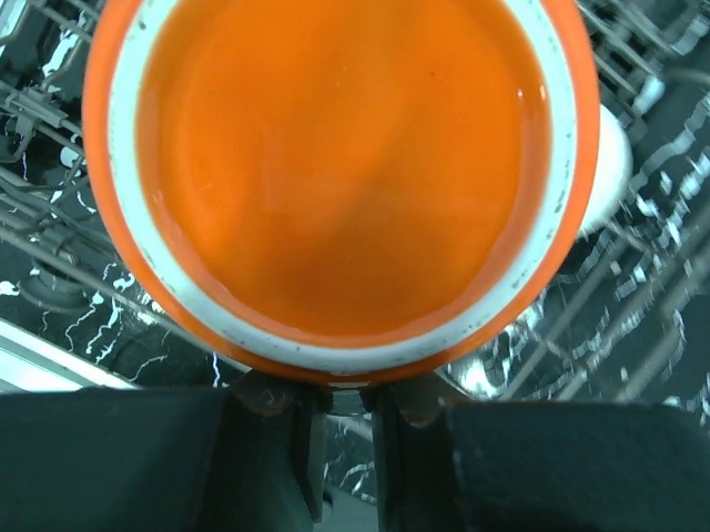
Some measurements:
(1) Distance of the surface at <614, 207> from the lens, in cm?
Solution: 21.3
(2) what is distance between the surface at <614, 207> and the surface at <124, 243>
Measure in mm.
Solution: 220
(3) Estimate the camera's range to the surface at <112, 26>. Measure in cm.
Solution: 6.6
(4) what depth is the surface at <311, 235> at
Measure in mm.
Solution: 79
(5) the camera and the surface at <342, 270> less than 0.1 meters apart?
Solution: Yep
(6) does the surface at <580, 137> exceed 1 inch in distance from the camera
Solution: Yep
